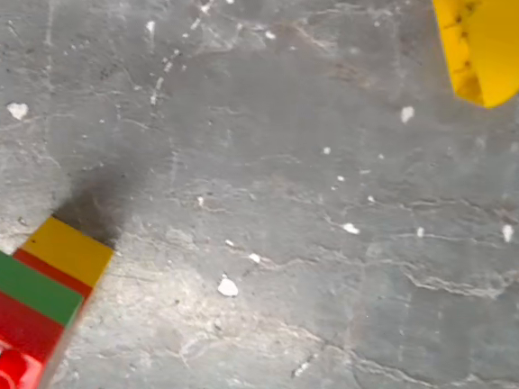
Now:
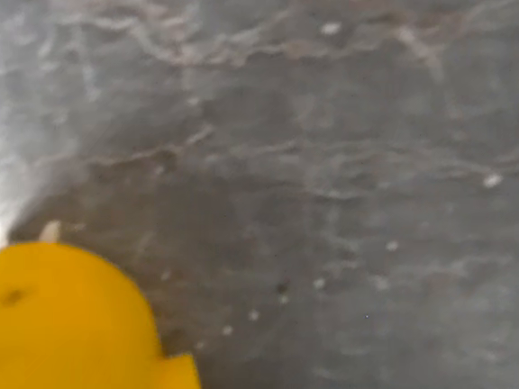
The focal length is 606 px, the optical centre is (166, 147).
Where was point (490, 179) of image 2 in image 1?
out of view
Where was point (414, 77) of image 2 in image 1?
out of view
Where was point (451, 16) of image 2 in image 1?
out of view
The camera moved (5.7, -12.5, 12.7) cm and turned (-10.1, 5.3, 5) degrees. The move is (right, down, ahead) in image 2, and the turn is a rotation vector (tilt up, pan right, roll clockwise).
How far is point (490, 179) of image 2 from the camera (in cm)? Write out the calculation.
Same point in image 1: out of view, so can't triangulate
Depth by eye ≈ 8.2 cm
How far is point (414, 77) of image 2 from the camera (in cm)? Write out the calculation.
Same point in image 1: out of view, so can't triangulate
Depth by eye ≈ 7.7 cm
